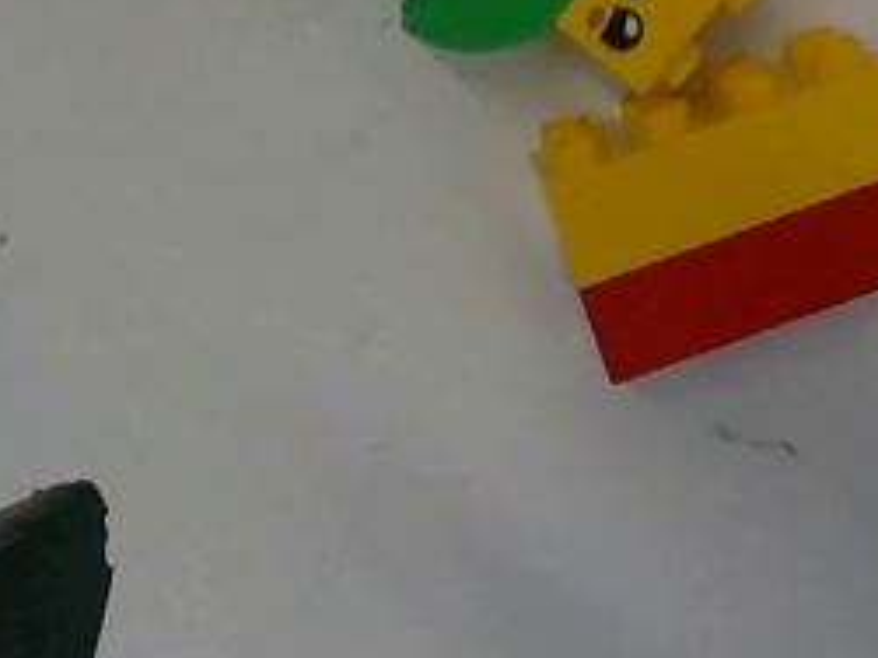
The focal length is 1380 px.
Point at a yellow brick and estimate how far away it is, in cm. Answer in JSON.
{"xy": [764, 141], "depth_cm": 23.3}
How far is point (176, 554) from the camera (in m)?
0.280
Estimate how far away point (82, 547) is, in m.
0.143
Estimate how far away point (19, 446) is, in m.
0.268
